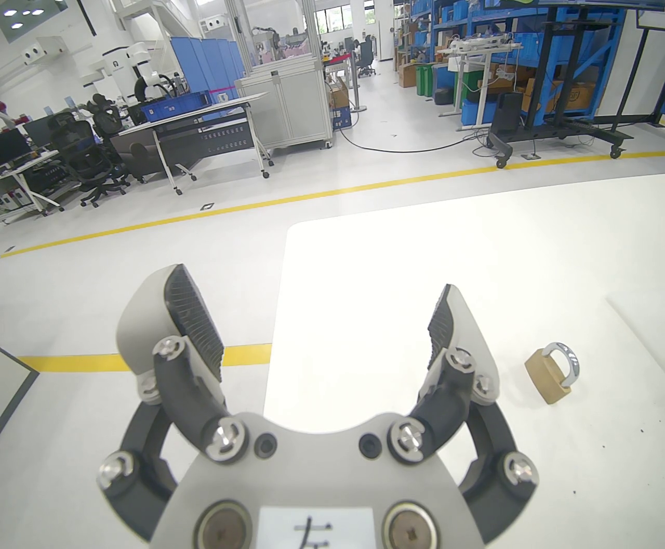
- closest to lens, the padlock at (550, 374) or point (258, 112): The padlock at (550, 374).
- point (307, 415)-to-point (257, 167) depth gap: 2.76 m.
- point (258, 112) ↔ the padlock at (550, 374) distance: 3.46 m.
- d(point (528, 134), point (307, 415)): 2.84 m.
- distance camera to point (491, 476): 0.06 m.
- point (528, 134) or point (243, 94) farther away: Point (243, 94).
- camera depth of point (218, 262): 1.76 m.
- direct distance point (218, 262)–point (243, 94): 2.19 m.
